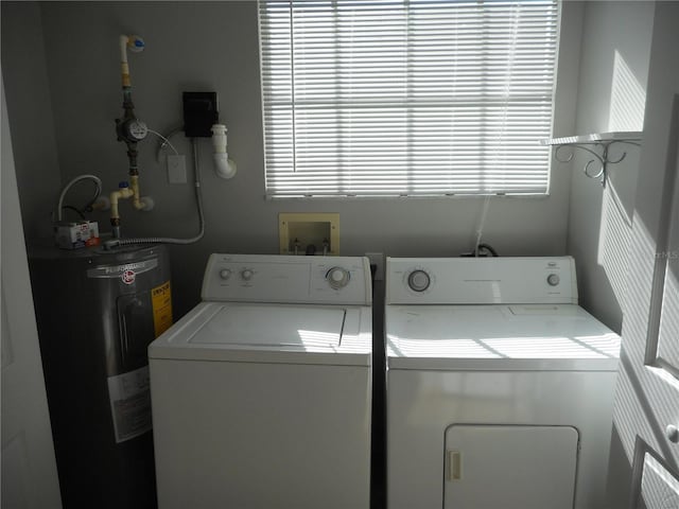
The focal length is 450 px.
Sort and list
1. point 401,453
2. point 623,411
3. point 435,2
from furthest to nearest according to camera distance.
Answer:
point 435,2 → point 401,453 → point 623,411

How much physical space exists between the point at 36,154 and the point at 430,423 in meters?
1.90

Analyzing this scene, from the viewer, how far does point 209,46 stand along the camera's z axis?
1.94m

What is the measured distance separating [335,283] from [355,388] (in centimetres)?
56

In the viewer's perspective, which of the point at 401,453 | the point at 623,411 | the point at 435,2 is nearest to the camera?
the point at 623,411

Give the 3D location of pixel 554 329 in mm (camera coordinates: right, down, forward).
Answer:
(736, 256, 1553)

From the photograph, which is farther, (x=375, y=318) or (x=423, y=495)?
(x=375, y=318)

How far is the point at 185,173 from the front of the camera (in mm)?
2039

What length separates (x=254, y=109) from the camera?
1983 mm

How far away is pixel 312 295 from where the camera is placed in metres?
1.81

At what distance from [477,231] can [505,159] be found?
1.09 feet

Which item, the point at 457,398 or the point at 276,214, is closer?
the point at 457,398

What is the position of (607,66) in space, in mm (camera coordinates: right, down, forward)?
(982, -690, 1660)

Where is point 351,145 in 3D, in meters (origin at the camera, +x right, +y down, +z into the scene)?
(0.05, -0.48, 2.01)

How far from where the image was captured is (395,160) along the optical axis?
2008 mm

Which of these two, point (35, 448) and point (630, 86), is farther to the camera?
point (630, 86)

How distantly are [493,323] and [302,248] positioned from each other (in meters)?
0.92

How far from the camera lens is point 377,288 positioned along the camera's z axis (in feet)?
6.82

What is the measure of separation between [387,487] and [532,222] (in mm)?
1264

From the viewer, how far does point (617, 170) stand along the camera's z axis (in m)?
1.59

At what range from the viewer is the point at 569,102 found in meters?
1.90

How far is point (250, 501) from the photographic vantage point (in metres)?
1.43

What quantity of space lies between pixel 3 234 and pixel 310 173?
120cm
